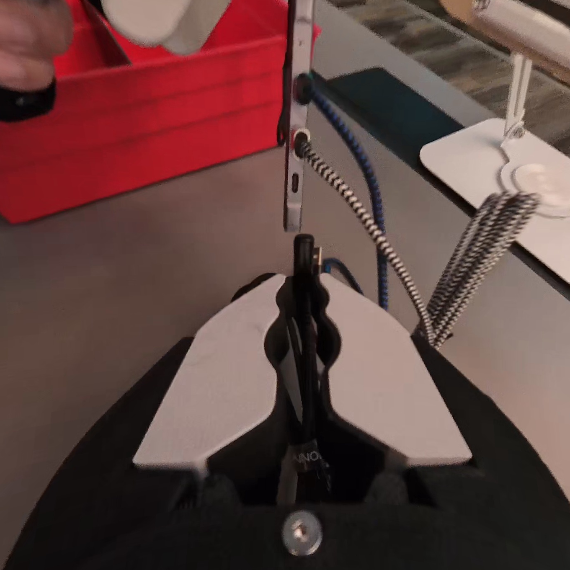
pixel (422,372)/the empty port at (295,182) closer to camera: Pixel (422,372)
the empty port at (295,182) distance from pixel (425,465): 13 centimeters
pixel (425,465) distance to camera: 6 centimeters
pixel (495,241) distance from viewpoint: 12 centimeters
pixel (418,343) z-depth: 9 centimeters
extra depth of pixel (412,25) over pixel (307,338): 231 centimeters
